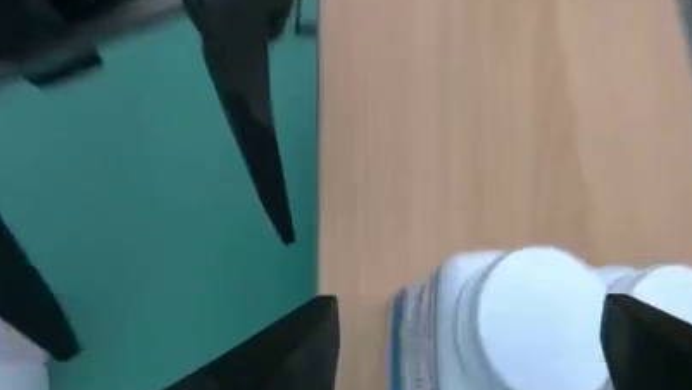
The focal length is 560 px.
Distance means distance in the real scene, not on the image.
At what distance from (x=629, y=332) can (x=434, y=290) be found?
0.07 m

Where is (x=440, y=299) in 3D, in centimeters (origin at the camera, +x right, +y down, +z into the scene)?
(2.6, 2.8, 14.8)

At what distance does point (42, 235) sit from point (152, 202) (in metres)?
0.06

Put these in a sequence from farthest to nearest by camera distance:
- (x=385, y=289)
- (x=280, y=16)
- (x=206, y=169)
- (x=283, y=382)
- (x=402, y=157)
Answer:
(x=206, y=169) → (x=402, y=157) → (x=385, y=289) → (x=280, y=16) → (x=283, y=382)

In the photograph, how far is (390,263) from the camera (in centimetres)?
21.8

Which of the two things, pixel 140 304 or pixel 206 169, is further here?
pixel 206 169

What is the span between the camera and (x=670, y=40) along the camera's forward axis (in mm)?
284

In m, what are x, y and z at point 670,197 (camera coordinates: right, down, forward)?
(0.155, 0.001, 0.249)

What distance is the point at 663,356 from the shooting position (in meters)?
0.08

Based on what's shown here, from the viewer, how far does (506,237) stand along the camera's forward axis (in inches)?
9.02

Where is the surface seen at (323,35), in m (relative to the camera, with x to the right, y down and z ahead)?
(-0.009, -0.070, 0.251)

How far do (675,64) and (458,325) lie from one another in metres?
0.23

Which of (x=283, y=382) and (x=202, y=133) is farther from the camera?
(x=202, y=133)

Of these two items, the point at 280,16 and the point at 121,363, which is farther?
the point at 121,363

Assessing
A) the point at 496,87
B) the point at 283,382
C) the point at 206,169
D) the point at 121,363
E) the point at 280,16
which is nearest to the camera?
the point at 283,382

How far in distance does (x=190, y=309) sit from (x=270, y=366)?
0.921 feet

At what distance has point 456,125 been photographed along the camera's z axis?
0.25 meters

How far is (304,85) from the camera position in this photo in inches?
16.05

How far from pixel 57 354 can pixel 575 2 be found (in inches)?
10.91

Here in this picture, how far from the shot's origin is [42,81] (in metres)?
0.18

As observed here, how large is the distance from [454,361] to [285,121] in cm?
27.9

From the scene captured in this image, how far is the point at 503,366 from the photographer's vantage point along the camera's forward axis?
0.419 feet

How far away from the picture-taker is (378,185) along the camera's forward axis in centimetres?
22.9
